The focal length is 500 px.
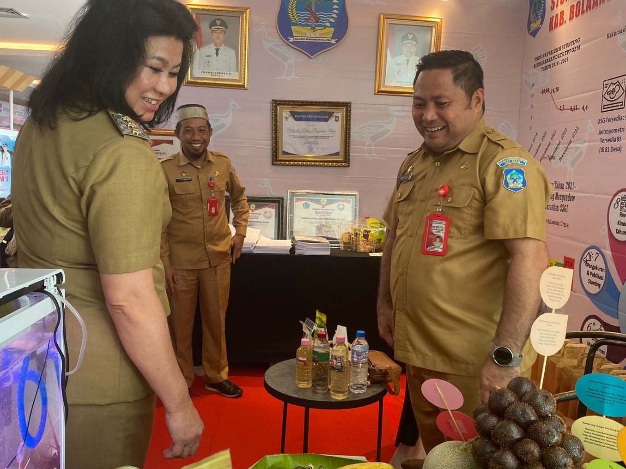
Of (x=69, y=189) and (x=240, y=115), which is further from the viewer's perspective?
(x=240, y=115)

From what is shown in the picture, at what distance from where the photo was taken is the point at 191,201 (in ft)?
11.1

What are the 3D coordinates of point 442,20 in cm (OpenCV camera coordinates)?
(103, -170, 395)

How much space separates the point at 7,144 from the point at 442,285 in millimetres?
7394

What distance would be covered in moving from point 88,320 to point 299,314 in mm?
2617

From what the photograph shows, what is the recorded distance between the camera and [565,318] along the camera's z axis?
0.91m

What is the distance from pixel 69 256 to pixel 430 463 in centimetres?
82

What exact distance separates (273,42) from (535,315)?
3.08m

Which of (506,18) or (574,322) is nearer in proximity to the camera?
(574,322)

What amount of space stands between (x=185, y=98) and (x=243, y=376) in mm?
2166

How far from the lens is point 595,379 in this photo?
0.84 m

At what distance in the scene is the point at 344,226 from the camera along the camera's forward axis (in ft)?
13.3

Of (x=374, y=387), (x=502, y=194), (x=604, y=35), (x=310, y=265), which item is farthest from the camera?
(x=310, y=265)

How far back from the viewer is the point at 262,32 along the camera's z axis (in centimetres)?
391

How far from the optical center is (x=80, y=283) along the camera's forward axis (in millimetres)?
1072

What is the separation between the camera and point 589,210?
9.66 feet

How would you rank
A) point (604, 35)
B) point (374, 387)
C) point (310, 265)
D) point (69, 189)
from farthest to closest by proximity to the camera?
point (310, 265)
point (604, 35)
point (374, 387)
point (69, 189)

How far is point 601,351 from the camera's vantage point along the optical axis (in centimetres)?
276

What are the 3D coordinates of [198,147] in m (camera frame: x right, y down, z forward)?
(-0.77, -0.59, 3.41)

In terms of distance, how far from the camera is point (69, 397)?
3.57 feet

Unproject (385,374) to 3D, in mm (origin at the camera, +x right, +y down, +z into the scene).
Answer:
(310, 598, 2154)

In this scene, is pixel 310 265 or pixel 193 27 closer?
pixel 193 27

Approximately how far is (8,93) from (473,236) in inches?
552
